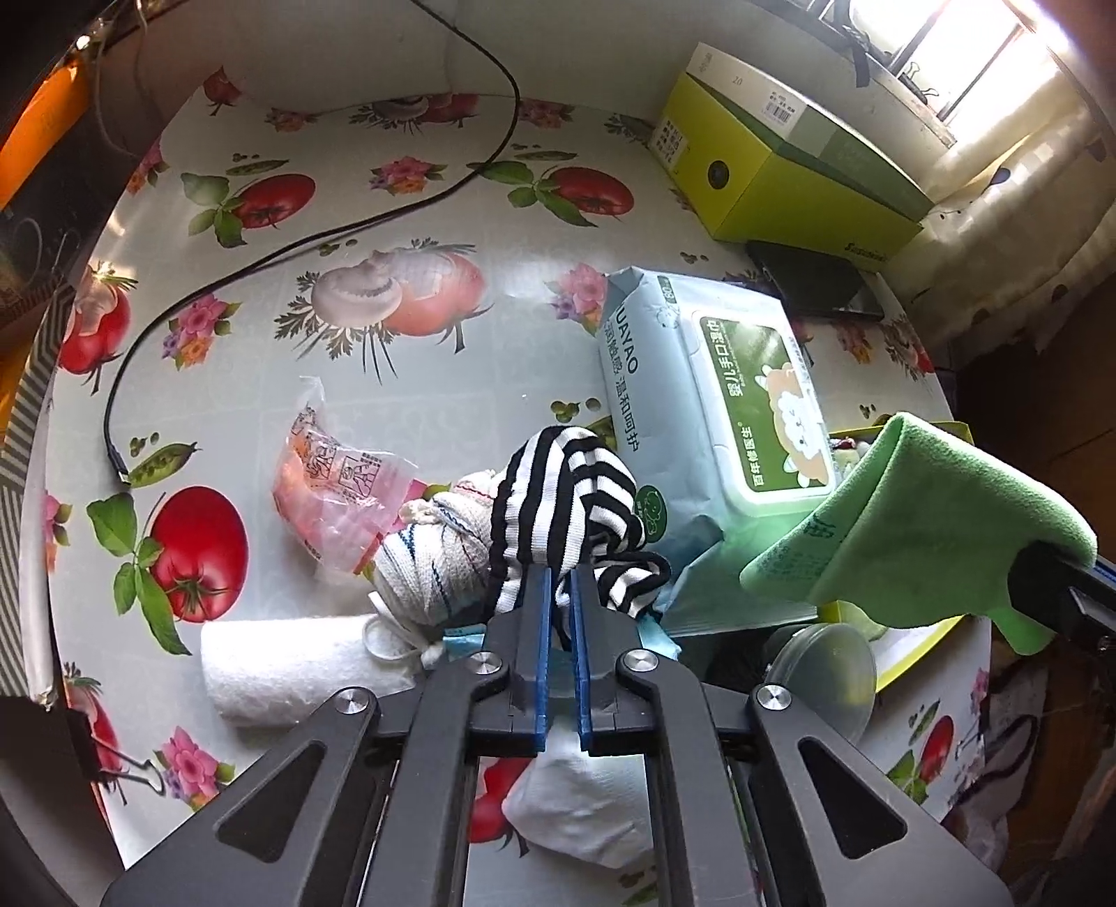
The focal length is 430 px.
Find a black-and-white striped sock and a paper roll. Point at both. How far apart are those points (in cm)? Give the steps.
Black-and-white striped sock: pixel (563, 511), depth ≈ 13.2 cm
Paper roll: pixel (269, 672), depth ≈ 12.9 cm
Offset across the image ≈ 13.5 cm
Depth offset = 13.2 − 12.9 = 0.3 cm
Distance = √(offset across the image² + depth offset²) = √(13.5² + 0.3²) = 13.5 cm
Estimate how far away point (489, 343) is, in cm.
21.7
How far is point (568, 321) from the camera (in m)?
0.233
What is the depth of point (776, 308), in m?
0.194
